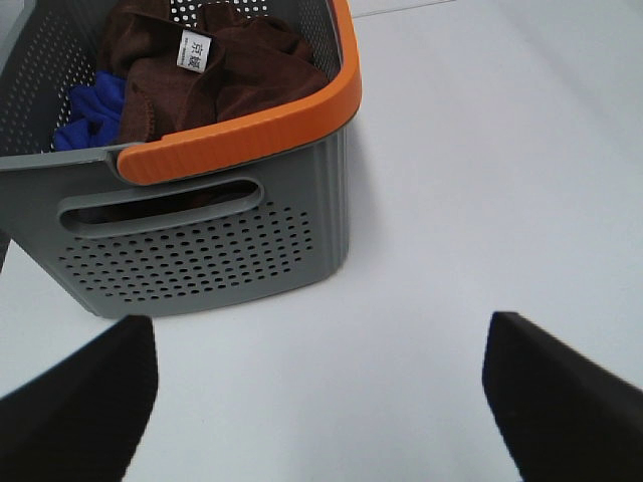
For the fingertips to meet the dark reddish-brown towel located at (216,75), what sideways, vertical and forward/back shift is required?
3 inches left, 1 inch up and 14 inches forward in the hand's frame.
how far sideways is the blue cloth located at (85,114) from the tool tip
Something like 8 inches left.
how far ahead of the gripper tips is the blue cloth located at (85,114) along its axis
15 inches along the approach axis.
